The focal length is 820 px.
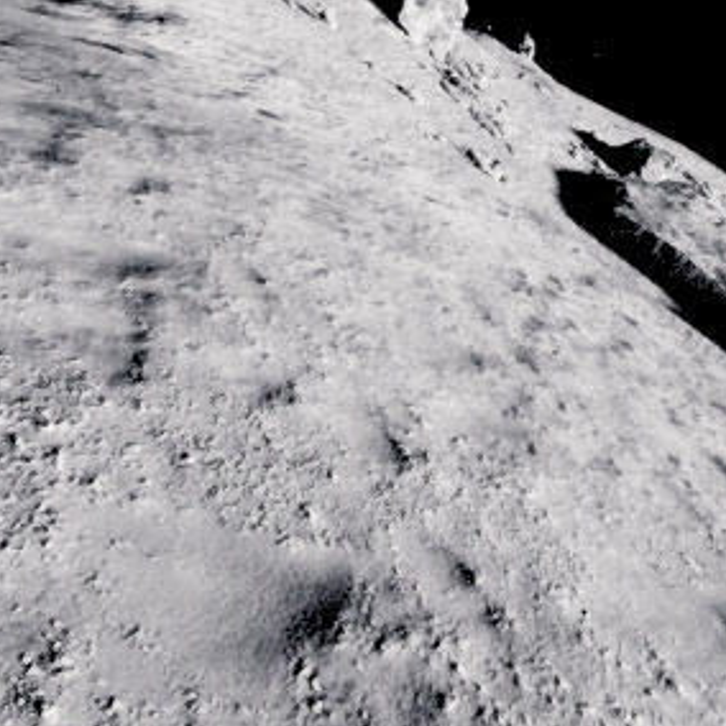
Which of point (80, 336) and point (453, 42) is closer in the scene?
point (80, 336)

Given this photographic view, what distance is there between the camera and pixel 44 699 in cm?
303

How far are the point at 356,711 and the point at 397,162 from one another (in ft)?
61.0

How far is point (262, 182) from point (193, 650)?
927 cm

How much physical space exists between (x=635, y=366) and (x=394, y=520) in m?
10.4

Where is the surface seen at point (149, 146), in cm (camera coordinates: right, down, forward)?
(-279, -271, 1069)

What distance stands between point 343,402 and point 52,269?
260 centimetres

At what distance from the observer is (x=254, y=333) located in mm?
7186

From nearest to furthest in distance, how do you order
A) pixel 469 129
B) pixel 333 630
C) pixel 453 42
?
pixel 333 630 → pixel 469 129 → pixel 453 42

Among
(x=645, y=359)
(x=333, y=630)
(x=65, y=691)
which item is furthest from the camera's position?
(x=645, y=359)

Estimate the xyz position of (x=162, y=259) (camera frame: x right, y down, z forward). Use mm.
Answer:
(-1918, -938, 7706)

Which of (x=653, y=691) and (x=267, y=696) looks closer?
(x=267, y=696)

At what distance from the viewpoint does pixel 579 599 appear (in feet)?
19.0

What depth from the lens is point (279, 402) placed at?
6286 millimetres

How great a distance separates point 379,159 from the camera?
784 inches

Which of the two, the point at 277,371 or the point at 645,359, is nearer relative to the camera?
the point at 277,371

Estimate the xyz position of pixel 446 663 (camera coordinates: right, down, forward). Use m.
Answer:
(0.44, 1.66, 4.40)

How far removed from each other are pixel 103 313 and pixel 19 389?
4.87ft

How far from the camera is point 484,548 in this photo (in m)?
5.79

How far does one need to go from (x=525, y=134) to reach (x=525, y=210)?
1298cm

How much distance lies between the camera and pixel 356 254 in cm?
1129

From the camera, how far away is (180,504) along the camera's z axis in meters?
4.63

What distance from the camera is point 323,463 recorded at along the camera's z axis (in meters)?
5.78
